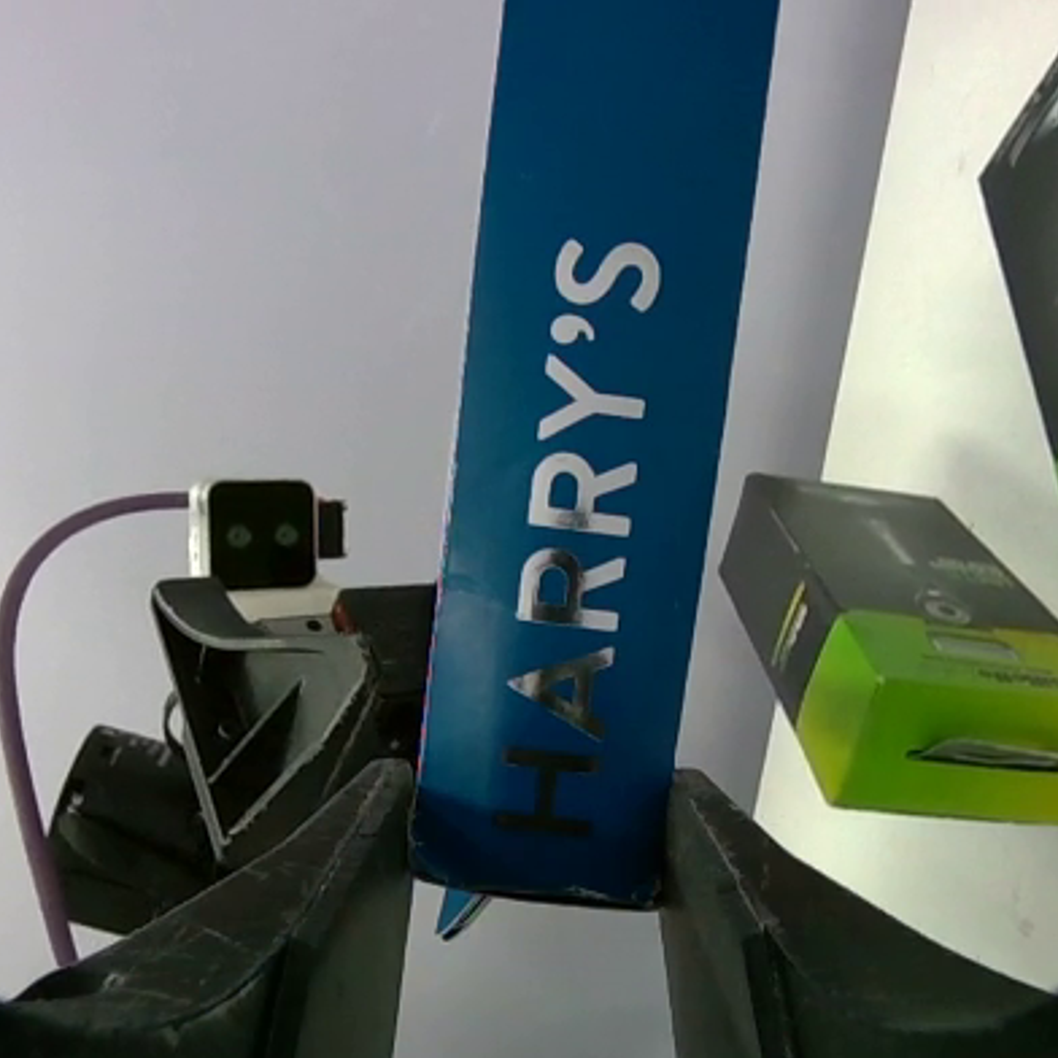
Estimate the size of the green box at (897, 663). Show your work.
Actual size ≈ 19.2 cm
Edge pixels: (740, 506), (1055, 821)
Apparent size = sqrt((1055 - 740)^2 + (821 - 506)^2) = 445 px
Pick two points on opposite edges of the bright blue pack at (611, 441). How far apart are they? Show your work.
Actual size ≈ 3.1 cm
Edge pixels: (461, 424), (716, 454)
Apparent size = sqrt((716 - 461)^2 + (454 - 424)^2) = 257 px
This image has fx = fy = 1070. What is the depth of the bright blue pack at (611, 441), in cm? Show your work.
Distance from the camera = focal length * actual size / apparent size = 1070 * 3.1 / 257 = 12.9 cm
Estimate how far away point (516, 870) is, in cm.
13.3
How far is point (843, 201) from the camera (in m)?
0.666
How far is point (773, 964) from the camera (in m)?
0.078
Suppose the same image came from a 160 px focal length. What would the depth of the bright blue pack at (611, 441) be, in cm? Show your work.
Distance from the camera = focal length * actual size / apparent size = 160 * 3.1 / 257 = 1.9 cm
